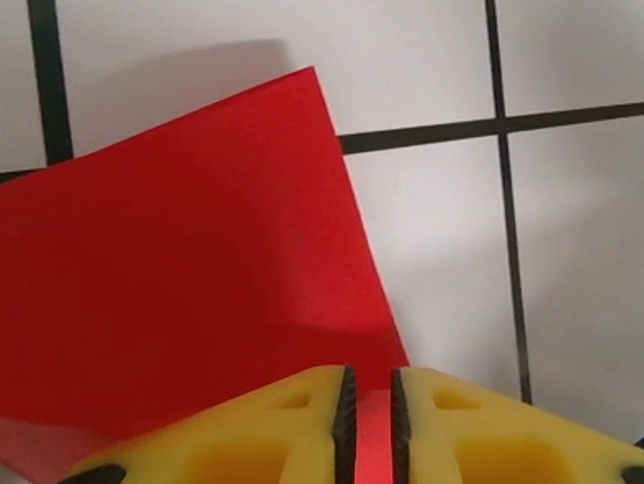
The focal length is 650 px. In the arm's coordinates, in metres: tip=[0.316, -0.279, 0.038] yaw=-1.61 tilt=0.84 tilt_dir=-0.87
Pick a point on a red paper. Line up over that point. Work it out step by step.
Red paper: pixel (129, 286)
Where the gripper would land: (284, 364)
Gap right in the image ≈ -0.027 m
Gap up in the image ≈ 0.015 m
Image right, in the arm's axes = (cos(yaw), sin(yaw)) = (cos(-1.61), sin(-1.61)) = (-0.039, -0.999)
Image up, in the arm's axes = (-sin(yaw), cos(yaw)) = (0.999, -0.039)
Move = gap right * image right + gap up * image up = -0.027 * (-0.039, -0.999) + 0.015 * (0.999, -0.039) = (0.016, 0.026) m
Target = tip + move = (0.316, -0.279) + (0.016, 0.026) = (0.332, -0.253) m
Distance to move = sqrt(0.016^2 + 0.026^2) = 0.031 m
Already lined up (within 0.02 m)? 0.031 >= 0.02, so no
